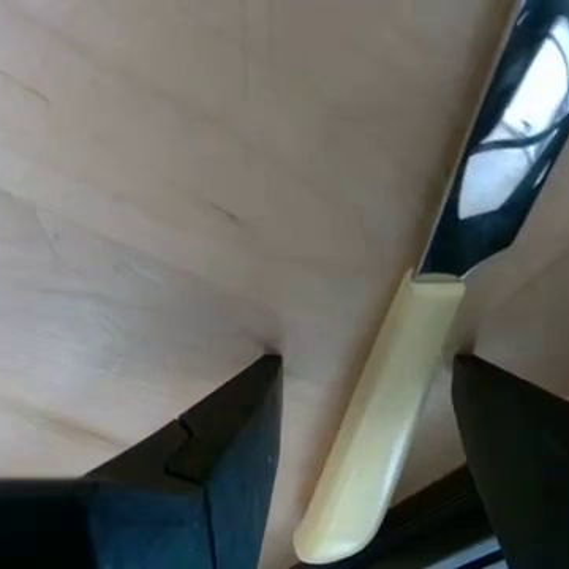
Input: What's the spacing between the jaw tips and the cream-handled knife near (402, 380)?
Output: About 0.9 cm straight-line.
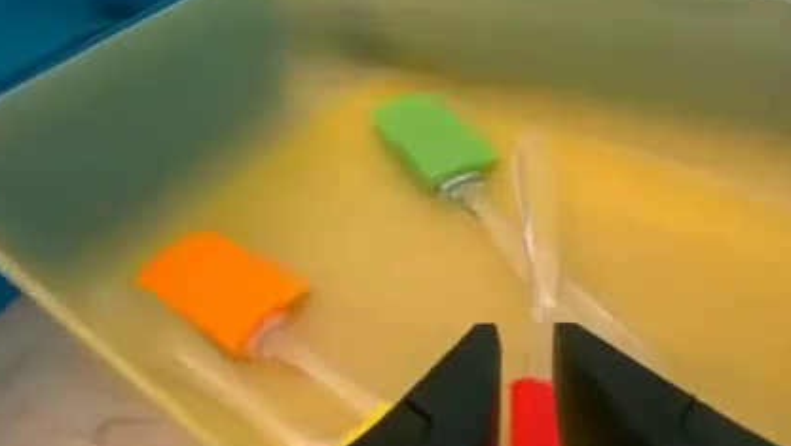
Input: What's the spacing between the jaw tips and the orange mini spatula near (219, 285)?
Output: About 13.5 cm straight-line.
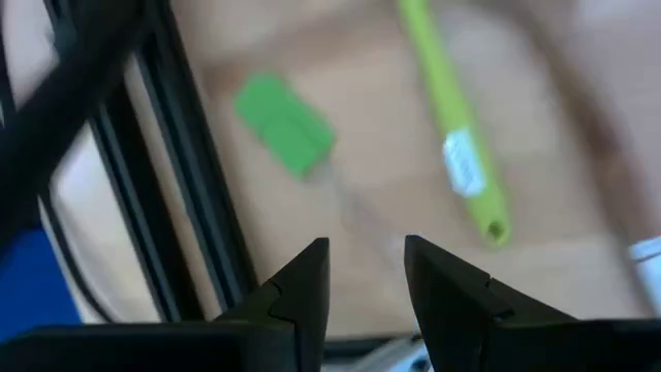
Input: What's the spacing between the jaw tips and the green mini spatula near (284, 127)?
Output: About 11.9 cm straight-line.
